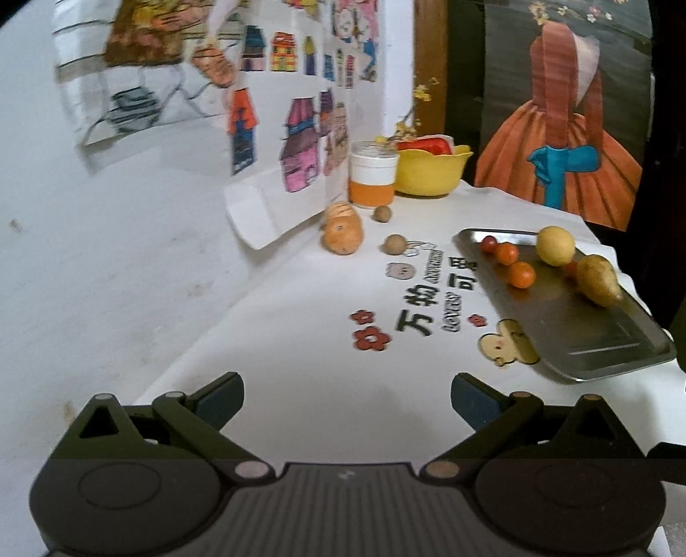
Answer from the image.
pixel (x=357, y=276) z-depth - 0.355 metres
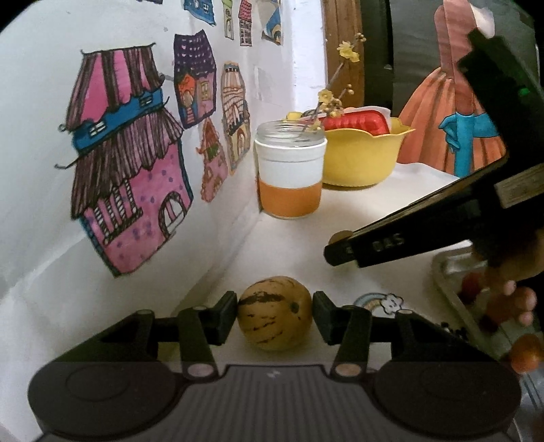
pixel (x=389, y=196) z-depth - 0.355 metres
